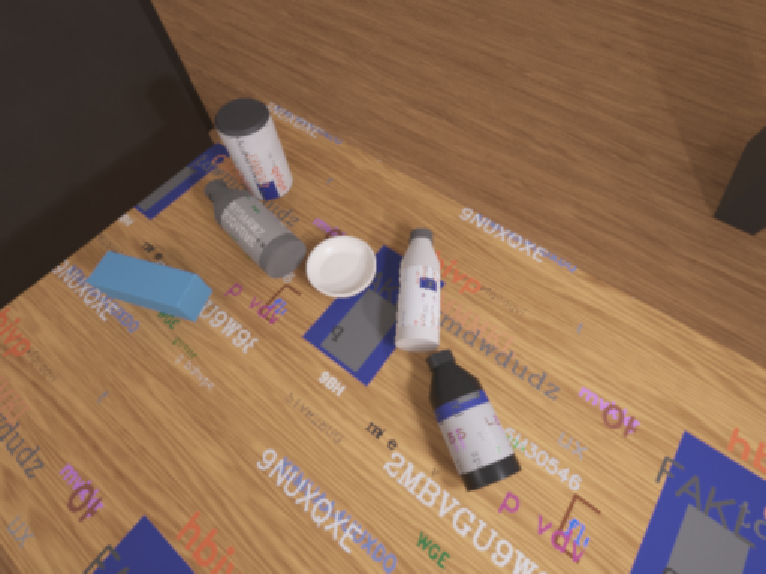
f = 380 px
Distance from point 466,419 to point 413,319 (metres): 0.113
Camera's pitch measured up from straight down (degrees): 27
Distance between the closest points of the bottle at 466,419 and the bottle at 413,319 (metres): 0.009
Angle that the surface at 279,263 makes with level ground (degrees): 90
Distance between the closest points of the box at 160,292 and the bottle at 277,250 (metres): 0.060
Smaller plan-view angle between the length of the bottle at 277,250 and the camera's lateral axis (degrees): 46
